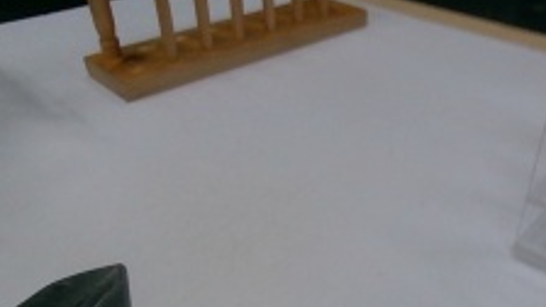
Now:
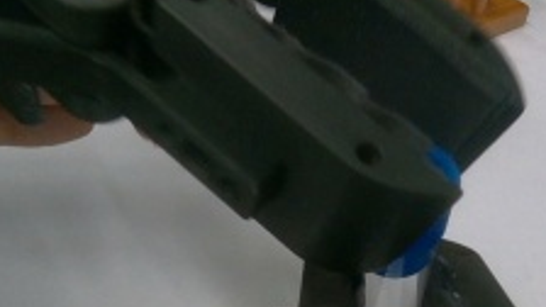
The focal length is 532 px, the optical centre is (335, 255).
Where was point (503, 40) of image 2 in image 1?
[348, 35]
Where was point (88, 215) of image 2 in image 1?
out of view
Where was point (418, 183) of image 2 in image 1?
moved
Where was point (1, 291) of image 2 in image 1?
out of view
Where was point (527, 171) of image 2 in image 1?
[365, 103]
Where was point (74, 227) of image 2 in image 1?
out of view
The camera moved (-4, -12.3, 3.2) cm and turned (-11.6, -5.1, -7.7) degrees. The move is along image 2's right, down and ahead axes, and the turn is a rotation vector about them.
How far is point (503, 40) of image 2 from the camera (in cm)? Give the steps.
Match in image 1: (348, 35)
Lens distortion: small
Without the rotation = (348, 35) rotated by (11.6, 5.1, 7.7) degrees = (441, -100)
Disparity in y = -100 - 40 = -140 px
Pixels from centre = -100 - 255 = -355 px
Depth = (focal length * move down - pixels from centre * move ahead) / disparity = (532 * (-12.3) - (-355) * 3.2) / (-140) = (-6543.6 - (-1136)) / (-140) = -5407.6 / (-140) = 38.6 cm
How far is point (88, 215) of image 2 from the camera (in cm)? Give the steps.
Match in image 1: out of view, so can't triangulate
Depth: about 27.7 cm
